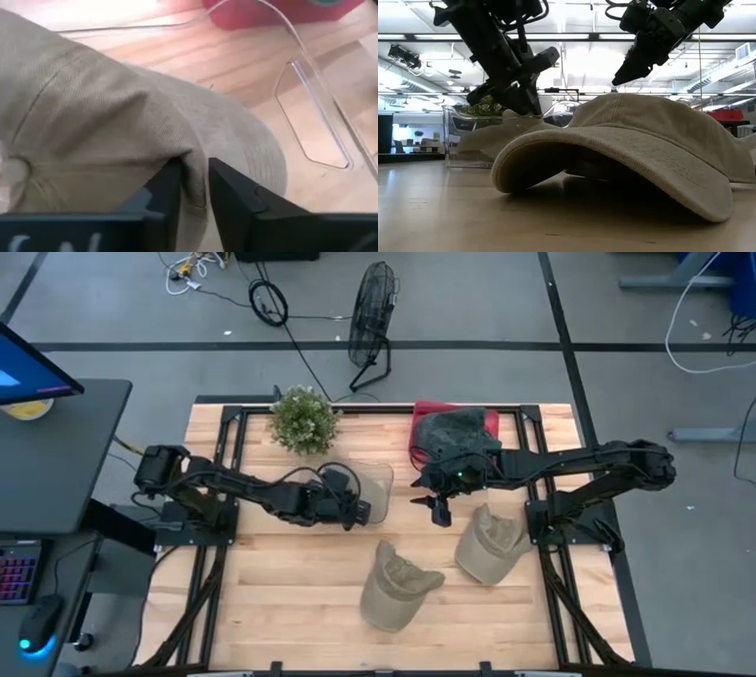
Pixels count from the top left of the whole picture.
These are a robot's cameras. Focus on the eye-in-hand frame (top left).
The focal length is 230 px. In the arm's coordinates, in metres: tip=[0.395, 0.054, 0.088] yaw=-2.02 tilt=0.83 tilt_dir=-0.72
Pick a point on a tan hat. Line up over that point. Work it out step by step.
Tan hat: pixel (124, 134)
Spot straight below the gripper: (195, 169)
Gap right in the image ≈ -0.034 m
Gap up in the image ≈ 0.016 m
Image right, in the arm's axes = (cos(yaw), sin(yaw)) = (cos(-2.02), sin(-2.02)) = (-0.434, -0.901)
Image up, in the arm's axes = (-sin(yaw), cos(yaw)) = (0.901, -0.434)
Move = gap right * image right + gap up * image up = -0.034 * (-0.434, -0.901) + 0.016 * (0.901, -0.434) = (0.029, 0.024) m
Goal = tip + move = (0.395, 0.054) + (0.029, 0.024) = (0.424, 0.078) m
Length of the move = sqrt(0.029^2 + 0.024^2) = 0.038 m
Lined up before moving (within 0.02 m)? 0.038 >= 0.02, so no
